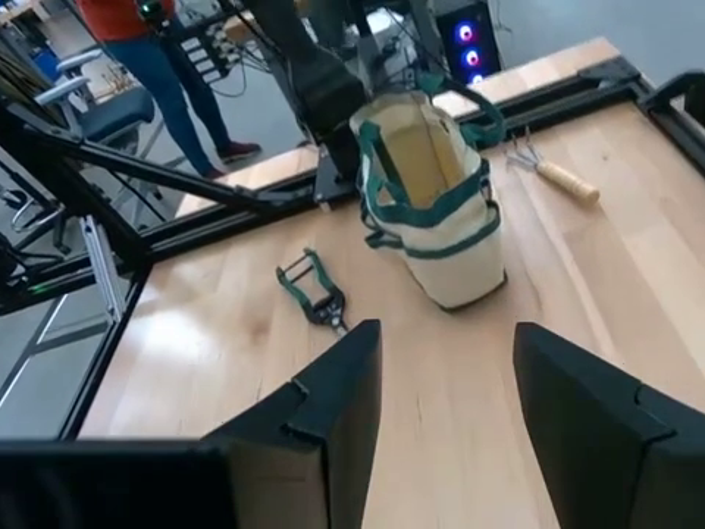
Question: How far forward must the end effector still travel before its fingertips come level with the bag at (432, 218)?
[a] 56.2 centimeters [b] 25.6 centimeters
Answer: b

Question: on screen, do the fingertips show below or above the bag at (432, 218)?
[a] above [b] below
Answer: b

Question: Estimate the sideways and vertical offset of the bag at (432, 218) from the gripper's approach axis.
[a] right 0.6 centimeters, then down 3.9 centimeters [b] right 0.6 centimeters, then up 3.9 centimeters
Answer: a

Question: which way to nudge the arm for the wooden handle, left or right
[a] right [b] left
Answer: a

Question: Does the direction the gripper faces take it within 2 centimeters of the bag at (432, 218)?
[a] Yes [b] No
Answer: b

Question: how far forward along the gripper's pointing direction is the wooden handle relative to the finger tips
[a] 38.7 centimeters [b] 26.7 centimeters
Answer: a

